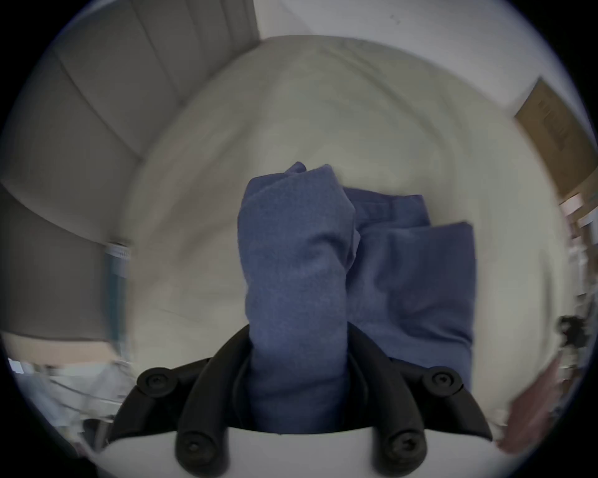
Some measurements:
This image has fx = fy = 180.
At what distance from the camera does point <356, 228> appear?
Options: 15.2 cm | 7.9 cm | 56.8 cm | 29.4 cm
15.2 cm
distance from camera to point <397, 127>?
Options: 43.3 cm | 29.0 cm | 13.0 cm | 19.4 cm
19.4 cm
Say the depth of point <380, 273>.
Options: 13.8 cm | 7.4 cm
13.8 cm
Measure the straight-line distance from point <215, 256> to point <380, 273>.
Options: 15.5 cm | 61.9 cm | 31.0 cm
15.5 cm
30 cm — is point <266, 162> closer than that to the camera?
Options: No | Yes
Yes
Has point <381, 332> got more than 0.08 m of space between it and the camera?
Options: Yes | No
Yes
